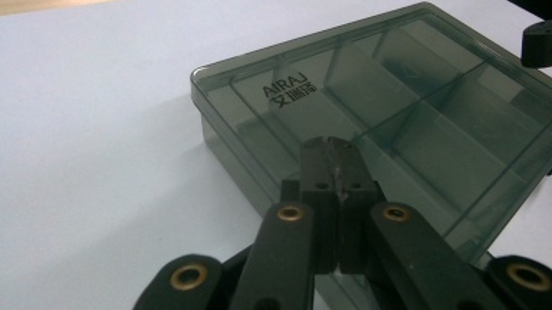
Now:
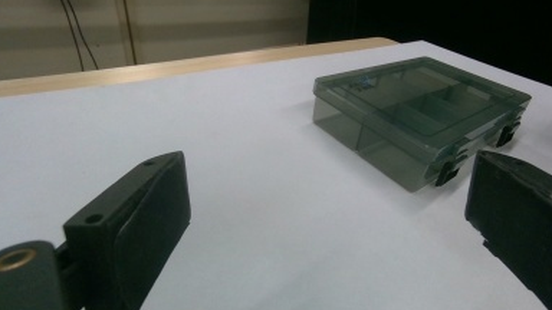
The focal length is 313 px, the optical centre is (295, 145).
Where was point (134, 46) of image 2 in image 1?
out of view
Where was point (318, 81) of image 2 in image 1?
[196, 77]
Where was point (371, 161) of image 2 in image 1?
hidden
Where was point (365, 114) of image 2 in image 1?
[278, 184]
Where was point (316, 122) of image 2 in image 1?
[210, 145]
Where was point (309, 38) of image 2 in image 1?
out of view
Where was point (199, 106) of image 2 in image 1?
out of view
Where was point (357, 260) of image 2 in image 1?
out of view
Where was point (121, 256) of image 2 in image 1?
on the gripper
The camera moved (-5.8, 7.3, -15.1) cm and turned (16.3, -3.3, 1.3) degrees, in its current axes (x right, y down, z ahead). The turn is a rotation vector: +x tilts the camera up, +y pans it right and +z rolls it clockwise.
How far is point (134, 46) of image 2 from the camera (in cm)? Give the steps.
Match in image 1: out of view, so can't triangulate
Estimated depth ≈ 135.9 cm
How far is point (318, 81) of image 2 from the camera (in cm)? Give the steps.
Match in image 1: (196, 77)
Lens distortion: small
Without the rotation = (196, 77) rotated by (-16.3, 3.3, -1.3) degrees = (217, 169)
Parallax in x = 217 - 318 = -101 px
Pixels from centre = 217 - 295 = -78 px
Depth = (focal length * move right - pixels from centre * move ahead) / parallax = (313 * (-5.8) - (-78) * (-15.1)) / (-101) = (-1815.4 - 1177.8) / (-101) = -2993.2 / (-101) = 29.6 cm
